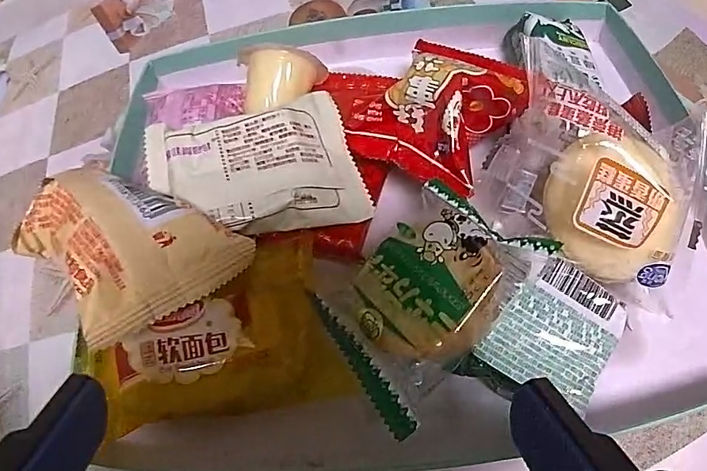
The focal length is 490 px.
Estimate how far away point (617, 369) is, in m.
0.163
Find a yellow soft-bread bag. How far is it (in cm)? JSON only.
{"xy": [209, 360], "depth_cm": 15.9}
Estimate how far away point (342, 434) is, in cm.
17.7
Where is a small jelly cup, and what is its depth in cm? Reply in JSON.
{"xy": [277, 78], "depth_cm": 23.9}
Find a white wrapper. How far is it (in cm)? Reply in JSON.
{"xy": [265, 170], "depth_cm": 19.1}
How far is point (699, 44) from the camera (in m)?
0.210
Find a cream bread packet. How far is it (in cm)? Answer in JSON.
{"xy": [130, 257], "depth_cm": 14.4}
